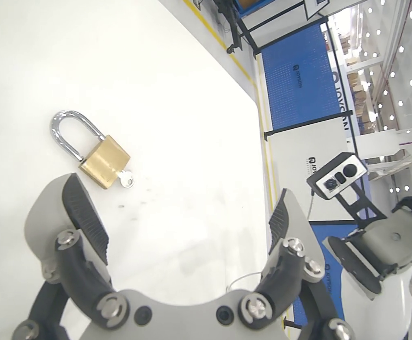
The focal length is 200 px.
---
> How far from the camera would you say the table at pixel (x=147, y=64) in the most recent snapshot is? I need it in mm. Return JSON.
{"answer_mm": 266}
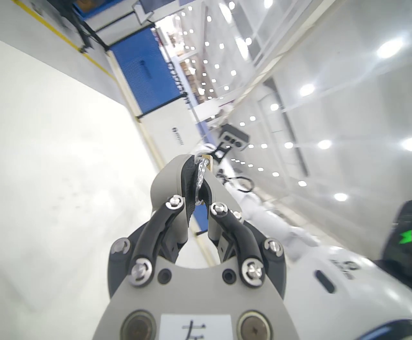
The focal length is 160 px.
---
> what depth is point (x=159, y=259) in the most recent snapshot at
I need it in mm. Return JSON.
{"answer_mm": 66}
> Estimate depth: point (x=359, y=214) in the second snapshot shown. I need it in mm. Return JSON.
{"answer_mm": 6040}
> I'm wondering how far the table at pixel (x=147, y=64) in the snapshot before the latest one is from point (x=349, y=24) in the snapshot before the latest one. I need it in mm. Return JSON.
{"answer_mm": 4955}
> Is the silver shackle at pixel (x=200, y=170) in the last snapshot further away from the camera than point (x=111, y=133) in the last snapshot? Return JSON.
{"answer": false}
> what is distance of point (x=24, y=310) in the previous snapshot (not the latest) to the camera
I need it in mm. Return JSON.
{"answer_mm": 124}
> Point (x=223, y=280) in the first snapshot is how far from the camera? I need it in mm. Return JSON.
{"answer_mm": 380}
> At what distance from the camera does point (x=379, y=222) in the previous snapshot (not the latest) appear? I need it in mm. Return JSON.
{"answer_mm": 221}
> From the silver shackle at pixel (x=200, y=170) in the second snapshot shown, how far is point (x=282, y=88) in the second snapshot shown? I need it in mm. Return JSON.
{"answer_mm": 8432}
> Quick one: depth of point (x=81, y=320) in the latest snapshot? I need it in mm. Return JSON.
{"answer_mm": 202}
